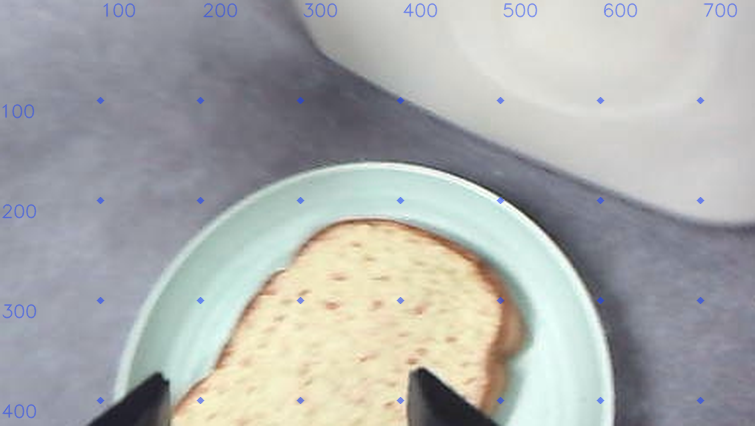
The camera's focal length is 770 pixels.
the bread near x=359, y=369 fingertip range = 19.3 centimeters.
